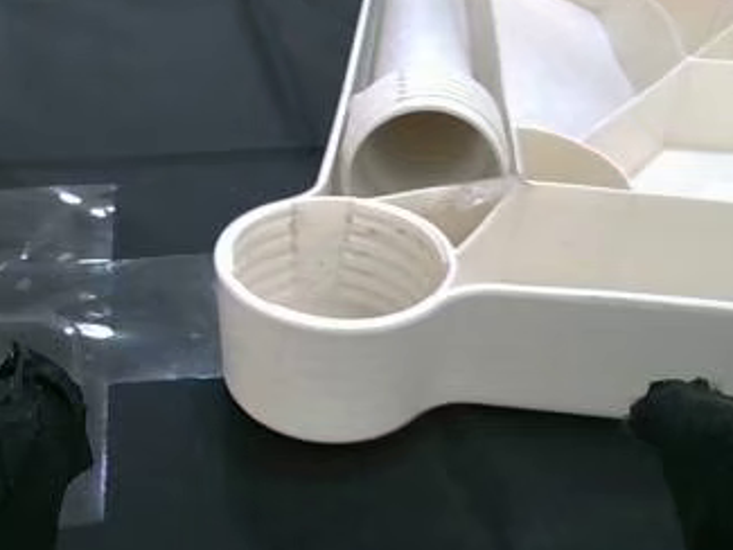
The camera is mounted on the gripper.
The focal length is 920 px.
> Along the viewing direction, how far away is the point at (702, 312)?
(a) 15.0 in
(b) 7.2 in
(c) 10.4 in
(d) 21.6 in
(b)
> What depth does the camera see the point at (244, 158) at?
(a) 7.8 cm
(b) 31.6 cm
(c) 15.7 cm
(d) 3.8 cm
(b)
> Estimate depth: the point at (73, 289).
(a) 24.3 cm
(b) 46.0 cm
(a)
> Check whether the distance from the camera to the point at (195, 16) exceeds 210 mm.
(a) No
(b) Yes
(b)
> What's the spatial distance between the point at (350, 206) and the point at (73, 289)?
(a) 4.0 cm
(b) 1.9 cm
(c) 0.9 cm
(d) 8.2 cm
(d)
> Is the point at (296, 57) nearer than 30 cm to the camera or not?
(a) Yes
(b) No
(b)
